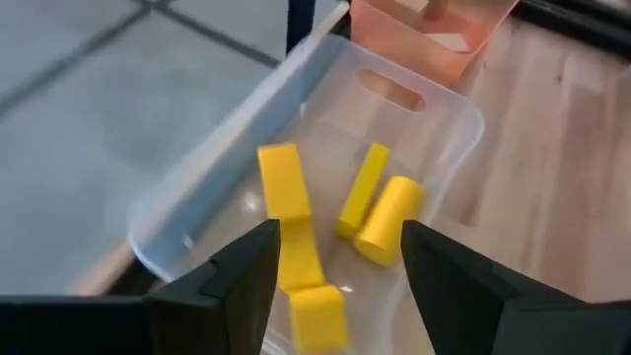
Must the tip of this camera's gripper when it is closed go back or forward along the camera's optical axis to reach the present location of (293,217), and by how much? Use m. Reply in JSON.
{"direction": "forward", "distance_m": 0.106}

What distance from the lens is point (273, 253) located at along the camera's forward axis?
3.49 inches

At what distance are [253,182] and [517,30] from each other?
0.40 m

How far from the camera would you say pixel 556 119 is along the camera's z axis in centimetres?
33.4

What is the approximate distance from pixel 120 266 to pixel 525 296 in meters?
0.23

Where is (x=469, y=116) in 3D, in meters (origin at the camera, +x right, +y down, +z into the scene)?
(0.154, -0.064, 0.322)

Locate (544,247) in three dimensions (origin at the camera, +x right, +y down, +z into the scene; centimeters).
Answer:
(18.6, 5.4, 25.8)

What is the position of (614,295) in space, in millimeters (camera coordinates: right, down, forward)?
(229, 88, 243)

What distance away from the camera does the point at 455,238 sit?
0.25m

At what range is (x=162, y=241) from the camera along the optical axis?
20.5cm

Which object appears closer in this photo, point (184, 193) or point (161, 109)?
point (184, 193)

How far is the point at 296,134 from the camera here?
0.935ft

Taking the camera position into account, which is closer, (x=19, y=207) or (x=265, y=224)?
(x=265, y=224)

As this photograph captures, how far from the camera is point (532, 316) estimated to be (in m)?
0.05

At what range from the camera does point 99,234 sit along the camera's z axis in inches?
41.46

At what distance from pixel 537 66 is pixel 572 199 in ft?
0.59

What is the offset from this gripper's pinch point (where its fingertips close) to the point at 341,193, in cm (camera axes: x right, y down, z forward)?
(0.9, -0.8, 15.2)

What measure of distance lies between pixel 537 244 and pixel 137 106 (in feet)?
4.83

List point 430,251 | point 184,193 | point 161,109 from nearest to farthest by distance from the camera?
point 430,251, point 184,193, point 161,109

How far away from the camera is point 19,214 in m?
1.05

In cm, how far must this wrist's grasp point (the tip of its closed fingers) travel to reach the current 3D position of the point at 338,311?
9.4

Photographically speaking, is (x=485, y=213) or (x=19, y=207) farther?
(x=19, y=207)

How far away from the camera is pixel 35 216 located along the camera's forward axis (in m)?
1.06

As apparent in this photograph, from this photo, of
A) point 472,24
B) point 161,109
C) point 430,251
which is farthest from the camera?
point 161,109

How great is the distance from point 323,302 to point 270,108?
0.15 m

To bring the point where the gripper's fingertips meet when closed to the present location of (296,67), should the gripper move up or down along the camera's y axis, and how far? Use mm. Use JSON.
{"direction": "up", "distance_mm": 113}
